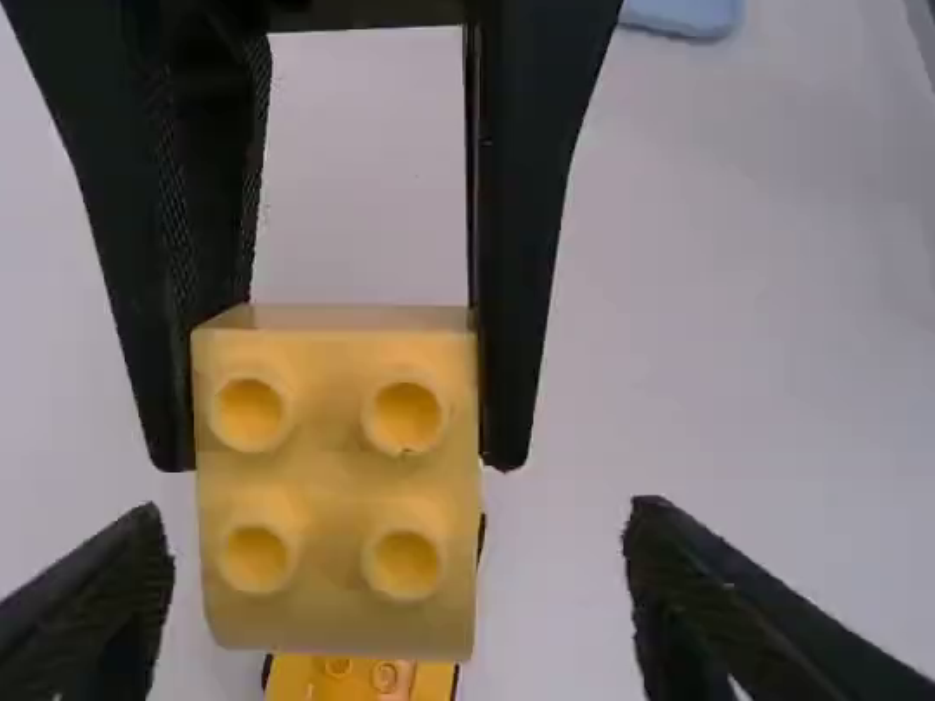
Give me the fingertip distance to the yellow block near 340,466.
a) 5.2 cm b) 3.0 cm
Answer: b
